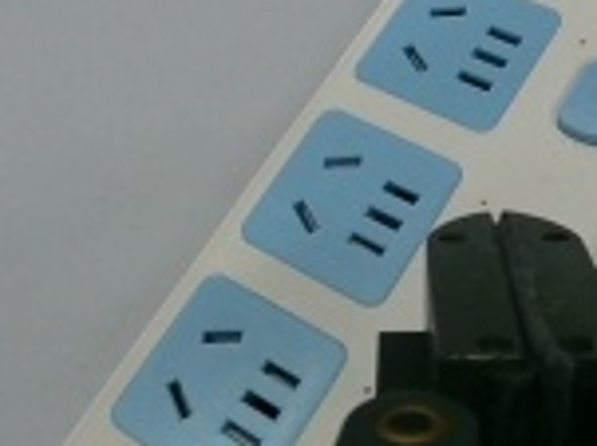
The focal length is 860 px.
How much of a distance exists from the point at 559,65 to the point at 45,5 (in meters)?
0.158

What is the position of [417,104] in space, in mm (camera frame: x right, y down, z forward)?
(25, -25, 177)

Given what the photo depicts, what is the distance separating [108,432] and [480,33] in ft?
0.359

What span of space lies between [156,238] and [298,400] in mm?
75

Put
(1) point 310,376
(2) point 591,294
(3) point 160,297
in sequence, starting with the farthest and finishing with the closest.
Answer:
(3) point 160,297
(1) point 310,376
(2) point 591,294

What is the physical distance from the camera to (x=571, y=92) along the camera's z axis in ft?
0.550

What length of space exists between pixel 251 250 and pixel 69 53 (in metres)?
0.109

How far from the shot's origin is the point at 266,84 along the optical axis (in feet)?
0.751

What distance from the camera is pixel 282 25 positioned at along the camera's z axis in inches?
9.31

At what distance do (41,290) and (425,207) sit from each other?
103 millimetres

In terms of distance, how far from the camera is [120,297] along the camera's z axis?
0.696 ft

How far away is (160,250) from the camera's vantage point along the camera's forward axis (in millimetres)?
215

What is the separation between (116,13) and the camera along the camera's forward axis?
254 mm

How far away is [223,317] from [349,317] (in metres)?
0.025

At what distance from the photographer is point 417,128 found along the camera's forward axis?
6.89 inches

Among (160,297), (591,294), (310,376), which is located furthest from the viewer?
(160,297)

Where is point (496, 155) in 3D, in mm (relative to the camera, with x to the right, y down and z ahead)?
(40, -13, 167)

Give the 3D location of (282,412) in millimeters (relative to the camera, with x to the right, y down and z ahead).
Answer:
(-2, 34, 157)

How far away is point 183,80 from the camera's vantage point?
0.778 feet

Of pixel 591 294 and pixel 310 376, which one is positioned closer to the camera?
pixel 591 294

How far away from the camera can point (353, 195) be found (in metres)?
0.172
